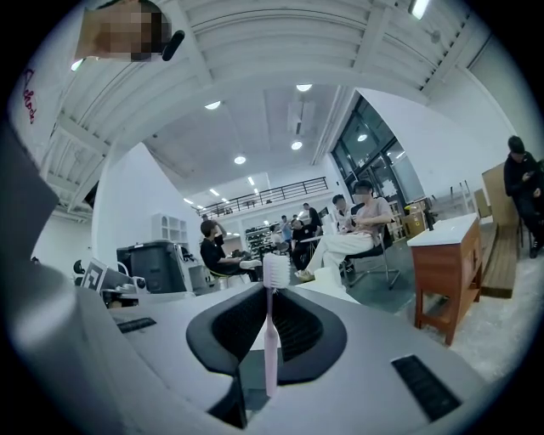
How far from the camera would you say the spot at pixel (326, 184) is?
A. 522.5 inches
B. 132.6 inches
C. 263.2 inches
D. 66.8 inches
C
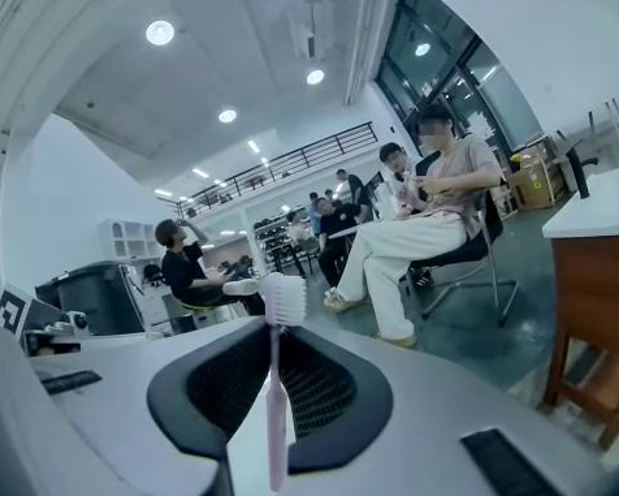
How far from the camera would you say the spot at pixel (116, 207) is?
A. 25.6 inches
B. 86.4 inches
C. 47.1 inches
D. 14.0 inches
B
